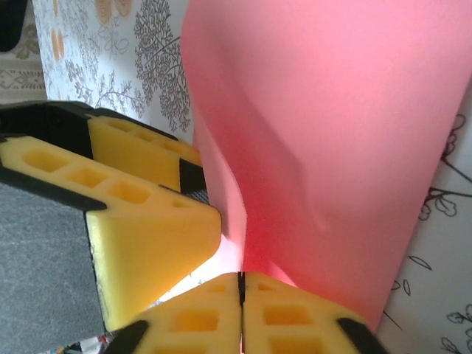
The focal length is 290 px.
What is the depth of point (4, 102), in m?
0.514
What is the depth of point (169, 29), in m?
0.135
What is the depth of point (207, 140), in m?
0.101
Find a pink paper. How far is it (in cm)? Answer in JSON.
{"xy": [327, 101], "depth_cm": 7.7}
